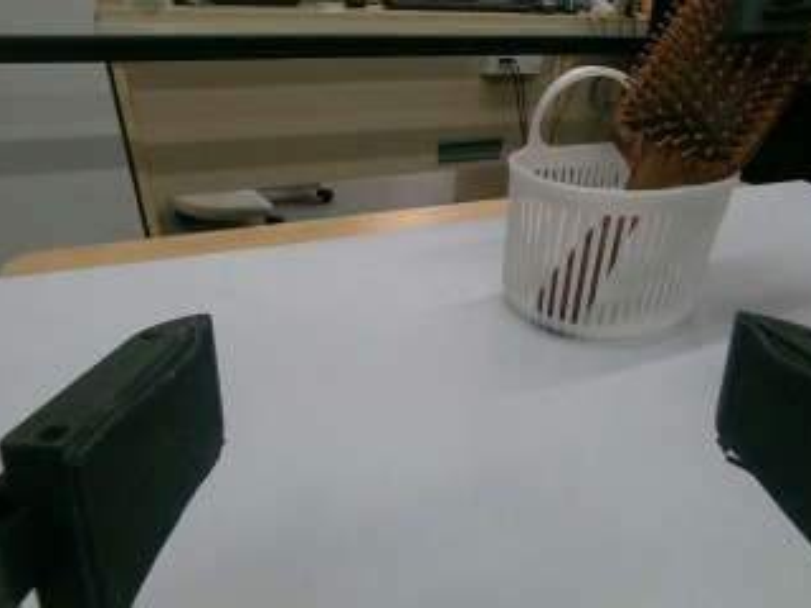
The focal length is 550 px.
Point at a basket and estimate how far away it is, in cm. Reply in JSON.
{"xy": [606, 247], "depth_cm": 29.7}
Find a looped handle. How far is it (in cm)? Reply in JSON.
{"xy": [584, 72], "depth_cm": 33.8}
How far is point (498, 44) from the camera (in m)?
1.181
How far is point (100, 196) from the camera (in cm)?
126.7
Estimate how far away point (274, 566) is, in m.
0.196
